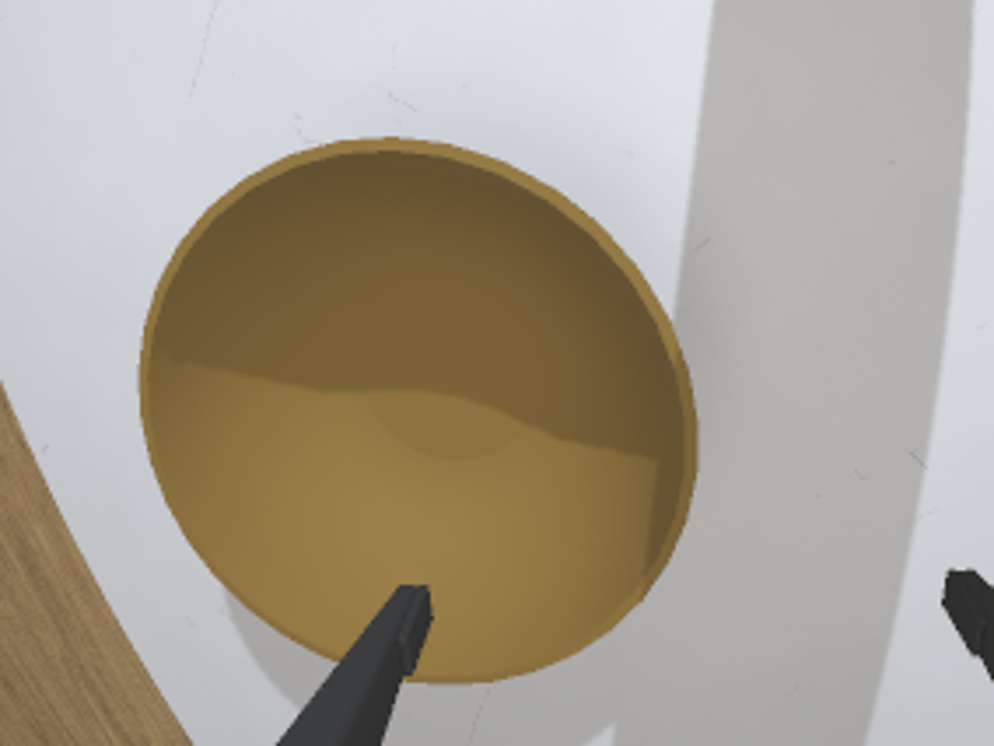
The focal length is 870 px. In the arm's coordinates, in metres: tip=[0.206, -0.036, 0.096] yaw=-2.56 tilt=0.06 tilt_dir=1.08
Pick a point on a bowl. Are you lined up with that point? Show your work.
Bowl: pixel (418, 408)
Going straight down, the gripper lands at: (688, 493)
Offset right in the image ≈ -0.080 m
Offset up in the image ≈ 0.001 m
Image right, in the arm's axes = (cos(yaw), sin(yaw)) = (cos(-2.56), sin(-2.56)) = (-0.836, -0.549)
Image up, in the arm's axes = (-sin(yaw), cos(yaw)) = (0.549, -0.836)
Move = offset right × image right + offset up × image up = -0.080 × (-0.836, -0.549) + 0.001 × (0.549, -0.836) = (0.067, 0.043) m
New position = tip + move = (0.206, -0.036) + (0.067, 0.043) = (0.273, 0.007) m
Length of the move = √(0.067² + 0.043²) = 0.080 m
Lined up (within 0.02 m)? 0.080 ≥ 0.02, so no
